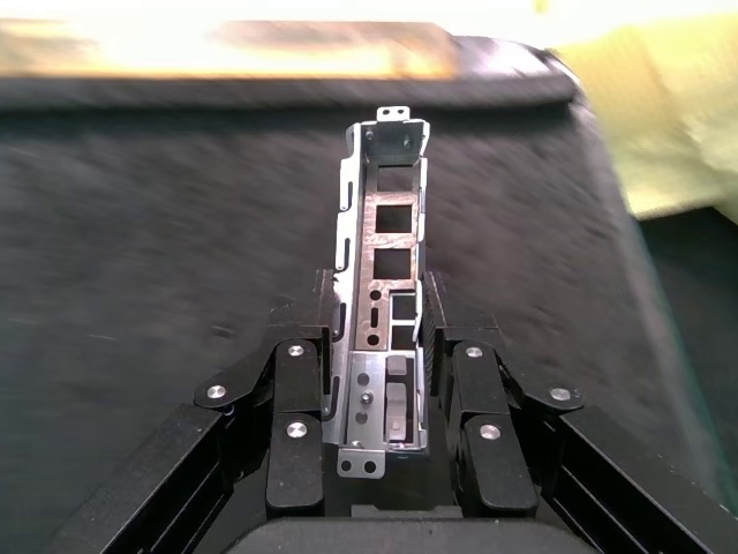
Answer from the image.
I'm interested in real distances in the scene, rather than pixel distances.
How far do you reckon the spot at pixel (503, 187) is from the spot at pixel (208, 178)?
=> about 140 mm
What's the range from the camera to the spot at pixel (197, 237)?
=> about 212 mm
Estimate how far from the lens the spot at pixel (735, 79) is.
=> about 312 mm
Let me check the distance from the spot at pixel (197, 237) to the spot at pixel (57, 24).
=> about 153 mm
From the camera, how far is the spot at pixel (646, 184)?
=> about 339 mm
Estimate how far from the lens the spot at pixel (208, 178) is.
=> about 225 mm
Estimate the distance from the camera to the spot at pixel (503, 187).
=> about 247 mm
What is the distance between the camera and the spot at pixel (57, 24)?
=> about 257 mm
